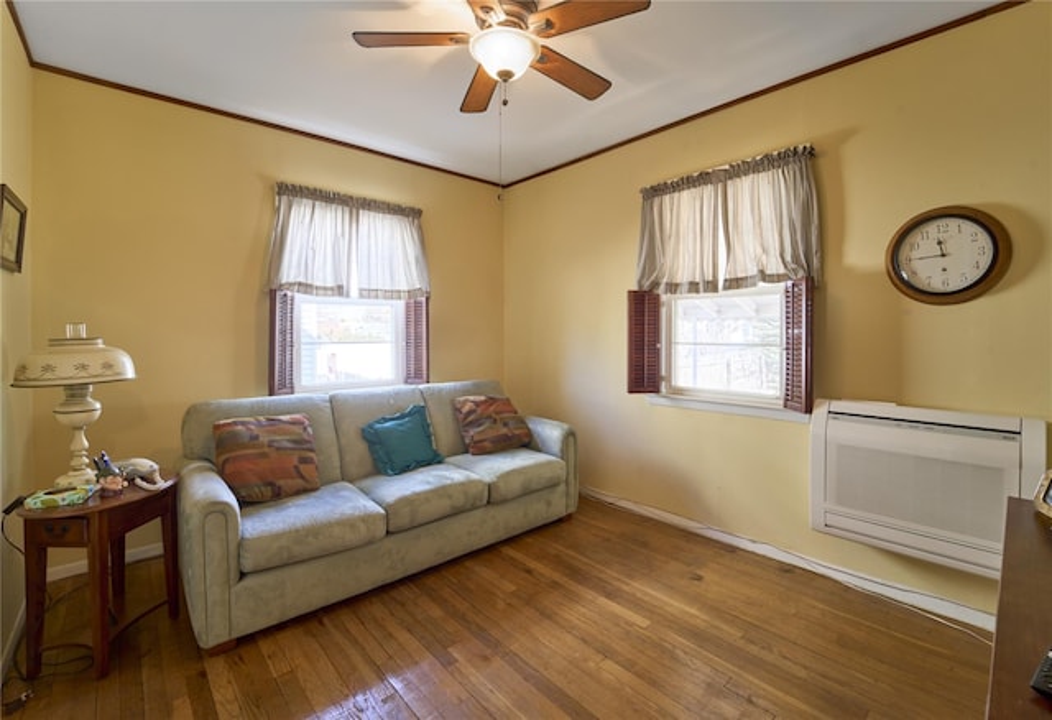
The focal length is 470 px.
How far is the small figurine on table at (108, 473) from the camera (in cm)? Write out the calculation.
Edge pixels: (102, 450), (117, 495)
Real size ≈ 19.7 cm
Size in pixels = √((117 - 102)² + (495 - 450)²) = 47 px
Depth = focal length × real size / size in pixels = 470 × 19.7 / 47 = 197.0 cm
